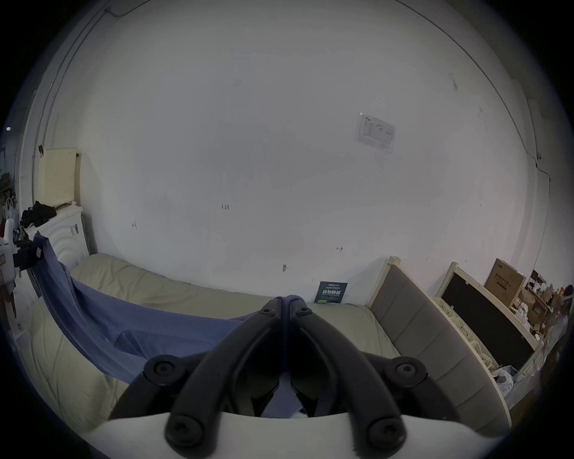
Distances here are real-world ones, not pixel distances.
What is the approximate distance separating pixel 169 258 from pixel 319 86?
1.243m

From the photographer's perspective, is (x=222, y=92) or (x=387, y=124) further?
(x=387, y=124)

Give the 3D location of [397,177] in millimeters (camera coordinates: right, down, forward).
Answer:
(600, -283, 767)

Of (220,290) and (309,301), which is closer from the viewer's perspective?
(220,290)

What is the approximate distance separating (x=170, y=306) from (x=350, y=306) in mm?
1005

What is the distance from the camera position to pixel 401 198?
803mm

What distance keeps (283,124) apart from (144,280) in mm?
1133

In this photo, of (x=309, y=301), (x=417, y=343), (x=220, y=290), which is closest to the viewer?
(x=417, y=343)

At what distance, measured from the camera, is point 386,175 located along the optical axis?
2.509ft

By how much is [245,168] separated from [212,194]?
20.5 centimetres

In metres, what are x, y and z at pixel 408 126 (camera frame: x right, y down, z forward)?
(0.683, -0.577, 0.674)

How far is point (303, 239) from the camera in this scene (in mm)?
856

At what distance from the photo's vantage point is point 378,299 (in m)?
0.845

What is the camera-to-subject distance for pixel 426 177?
0.763m

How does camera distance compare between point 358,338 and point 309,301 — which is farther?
point 309,301

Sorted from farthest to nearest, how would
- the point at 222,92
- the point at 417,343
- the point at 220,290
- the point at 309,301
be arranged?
the point at 309,301
the point at 220,290
the point at 222,92
the point at 417,343

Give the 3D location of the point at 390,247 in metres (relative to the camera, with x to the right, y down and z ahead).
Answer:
(0.620, 0.106, 0.891)

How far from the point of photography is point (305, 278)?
3.041ft

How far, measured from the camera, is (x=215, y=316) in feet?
2.256

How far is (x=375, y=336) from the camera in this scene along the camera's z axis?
0.662m

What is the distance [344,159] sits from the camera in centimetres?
74.0

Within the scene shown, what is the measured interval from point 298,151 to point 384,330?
998 mm

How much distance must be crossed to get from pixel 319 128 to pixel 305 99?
161mm
